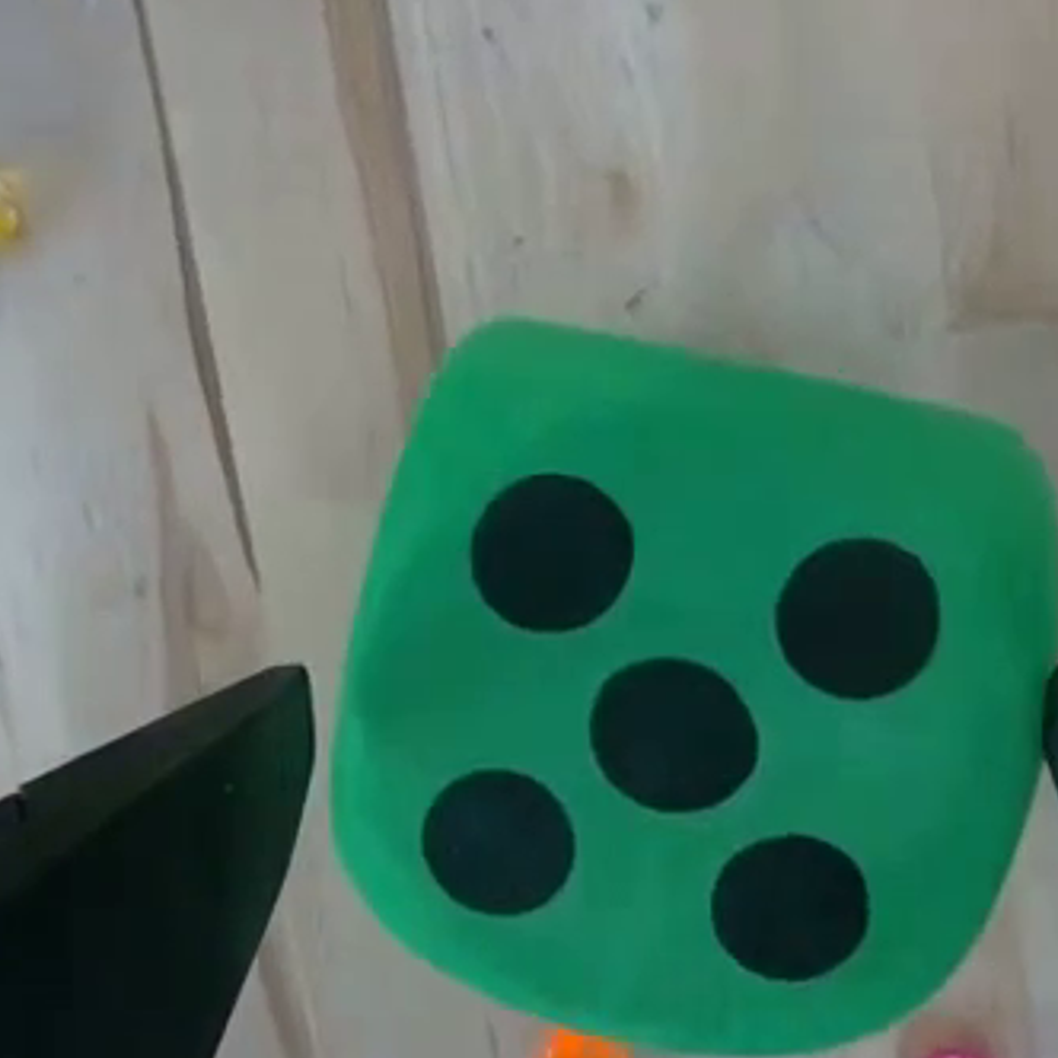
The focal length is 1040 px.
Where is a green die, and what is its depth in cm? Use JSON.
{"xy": [696, 734], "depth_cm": 11.0}
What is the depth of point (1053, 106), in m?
0.17
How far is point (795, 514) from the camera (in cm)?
10.8
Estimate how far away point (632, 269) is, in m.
0.18
